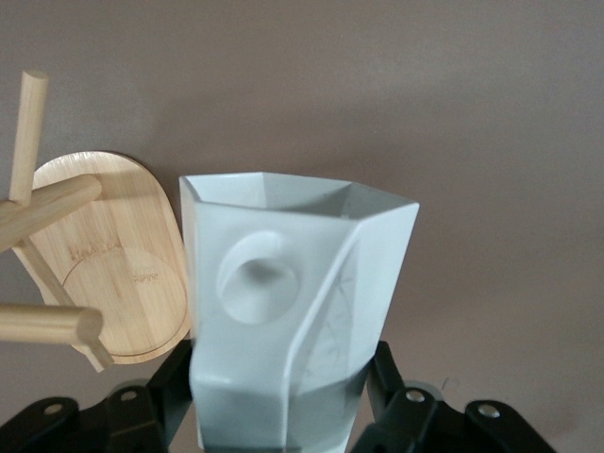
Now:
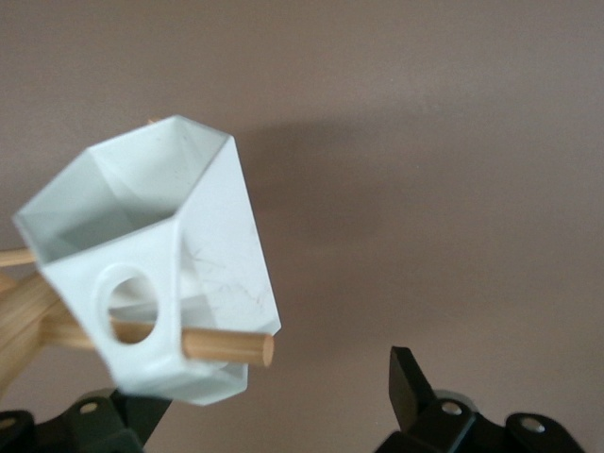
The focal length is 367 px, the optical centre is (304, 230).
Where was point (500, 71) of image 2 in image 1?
[461, 24]
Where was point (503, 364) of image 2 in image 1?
[477, 340]
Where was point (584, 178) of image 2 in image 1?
[557, 142]
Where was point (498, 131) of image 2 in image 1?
[462, 91]
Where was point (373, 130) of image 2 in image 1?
[323, 92]
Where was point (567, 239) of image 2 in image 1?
[541, 207]
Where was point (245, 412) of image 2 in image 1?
hidden
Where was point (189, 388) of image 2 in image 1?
moved
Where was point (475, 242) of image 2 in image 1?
[441, 211]
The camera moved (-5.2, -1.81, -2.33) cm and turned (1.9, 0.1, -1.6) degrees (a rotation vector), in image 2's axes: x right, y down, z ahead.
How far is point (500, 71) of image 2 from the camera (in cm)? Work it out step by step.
Match in image 1: (461, 24)
Lens distortion: small
Without the rotation = (461, 24) rotated by (-1.9, -0.1, 1.6) degrees = (463, 44)
Disparity in x = 463 − 500 = -37 px
Pixels from centre = 463 − 304 = 159 px
Depth = (focal length × move right − pixels from centre × move ahead) ÷ disparity = (367 × (-5.2) − 159 × (-2.33)) ÷ (-37) = (-1908.4 − (-370.47)) ÷ (-37) = -1537.93 ÷ (-37) = 41.6 cm
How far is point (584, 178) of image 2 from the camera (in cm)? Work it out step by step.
Match in image 1: (557, 142)
Lens distortion: small
Without the rotation = (557, 142) rotated by (-1.9, -0.1, 1.6) degrees = (556, 162)
Disparity in x = 556 − 584 = -28 px
Pixels from centre = 556 − 304 = 252 px
Depth = (focal length × move right − pixels from centre × move ahead) ÷ disparity = (367 × (-5.2) − 252 × (-2.33)) ÷ (-28) = (-1908.4 − (-587.16)) ÷ (-28) = -1321.24 ÷ (-28) = 47.2 cm
